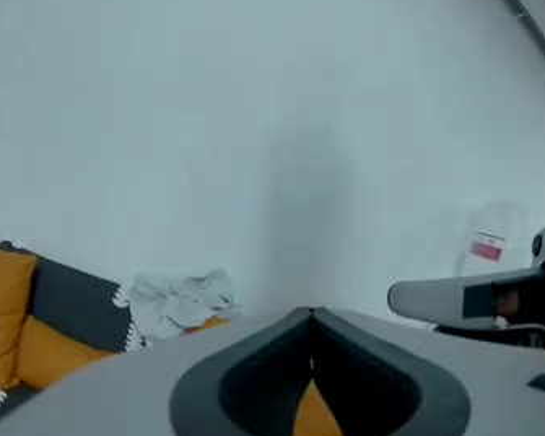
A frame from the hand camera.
**Not the pixel distance, the real one: how far is the surface at (x=353, y=303) from the surface at (x=186, y=25)?**
1062 mm

**Which is further off, the surface at (x=472, y=74) or the surface at (x=158, y=142)?**
The surface at (x=472, y=74)

**Order the surface at (x=251, y=192) and the surface at (x=353, y=303) by distance to the camera: which is closest?**
The surface at (x=251, y=192)

**Camera distance of the surface at (x=186, y=25)?**
574 mm

**In this picture, how far from the camera is the surface at (x=277, y=30)?**
628 mm

**What's the length of the vector from the surface at (x=277, y=30) to the surface at (x=251, y=192)?**
513 mm

**Work out how far the surface at (x=306, y=277) is from the camera's viewpoint.**
798 mm

